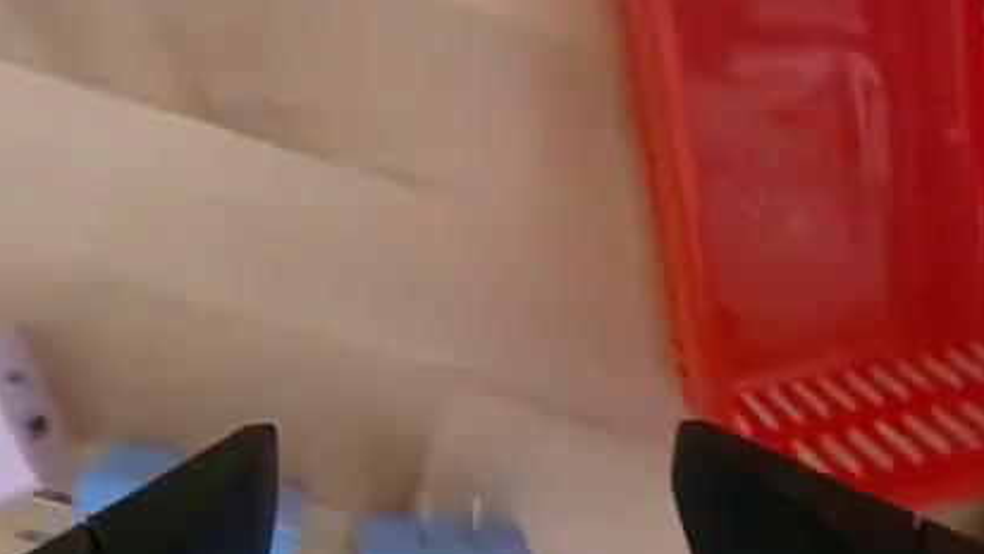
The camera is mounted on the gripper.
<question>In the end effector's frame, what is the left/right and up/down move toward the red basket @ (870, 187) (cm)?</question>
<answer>right 11.1, then up 1.8</answer>
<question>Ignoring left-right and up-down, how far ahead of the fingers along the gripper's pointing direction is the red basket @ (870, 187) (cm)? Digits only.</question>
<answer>11.0</answer>
